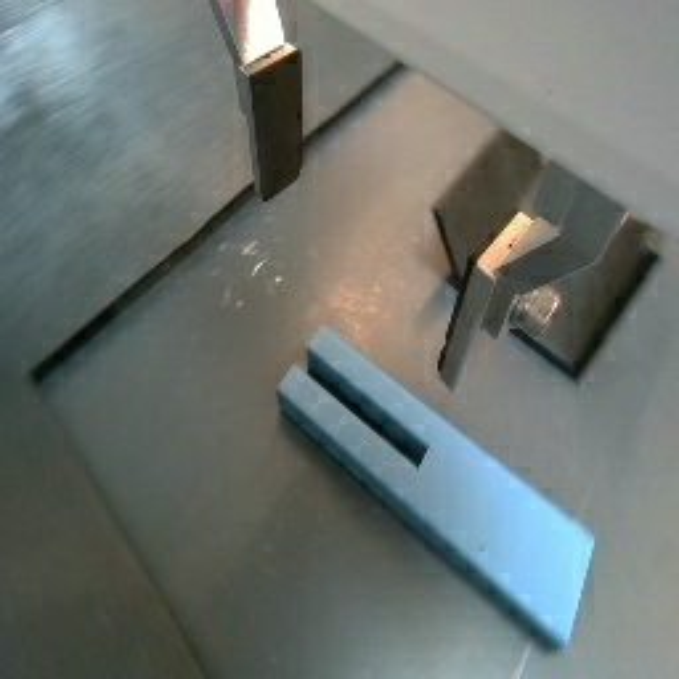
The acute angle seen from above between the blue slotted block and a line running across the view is 36 degrees.
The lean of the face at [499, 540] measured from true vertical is 90 degrees.
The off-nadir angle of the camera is 37 degrees.
